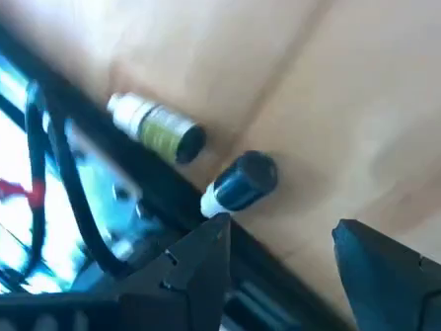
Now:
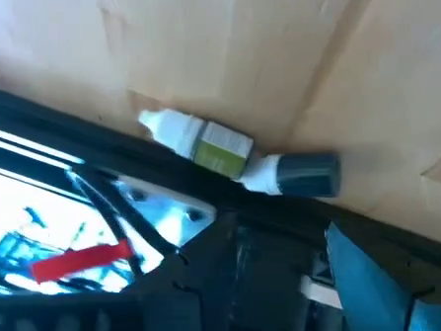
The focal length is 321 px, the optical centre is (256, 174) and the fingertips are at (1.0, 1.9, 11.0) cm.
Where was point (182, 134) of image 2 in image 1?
[133, 111]
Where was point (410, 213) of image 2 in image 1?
[316, 273]
